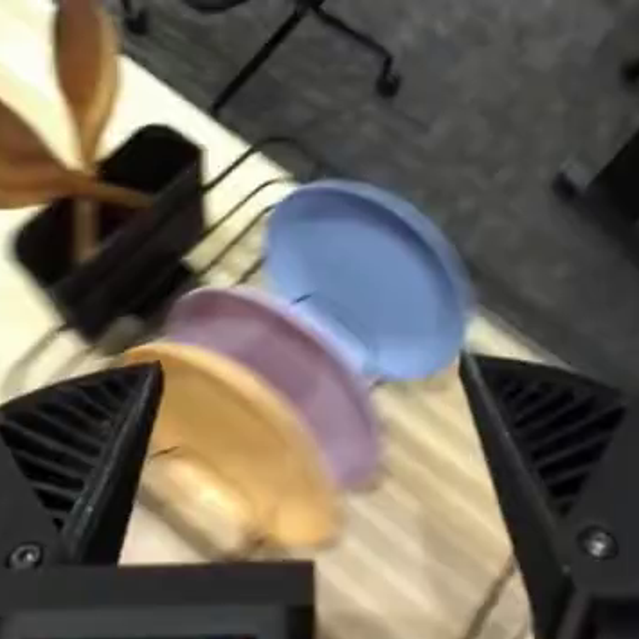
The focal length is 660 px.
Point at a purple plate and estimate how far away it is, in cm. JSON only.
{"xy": [231, 321], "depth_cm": 44.3}
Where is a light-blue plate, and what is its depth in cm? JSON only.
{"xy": [362, 261], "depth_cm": 50.8}
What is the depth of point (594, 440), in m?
0.136
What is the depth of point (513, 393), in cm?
16.0
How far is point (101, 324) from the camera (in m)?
0.502
